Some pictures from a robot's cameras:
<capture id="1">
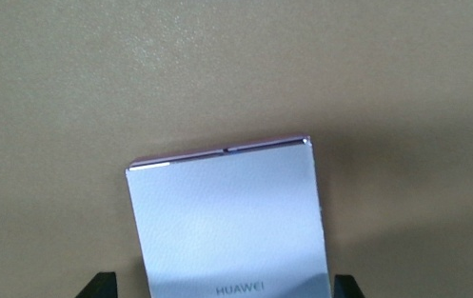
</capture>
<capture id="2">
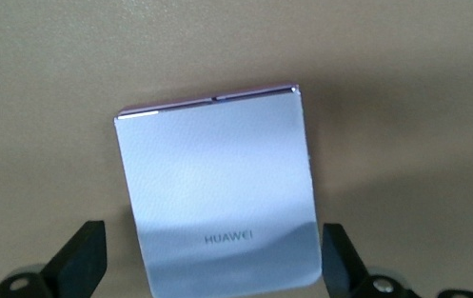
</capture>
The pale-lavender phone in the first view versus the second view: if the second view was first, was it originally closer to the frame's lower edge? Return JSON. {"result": "no"}
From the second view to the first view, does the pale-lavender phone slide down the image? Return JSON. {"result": "yes"}
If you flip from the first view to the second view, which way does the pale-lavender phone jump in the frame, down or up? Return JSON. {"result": "up"}
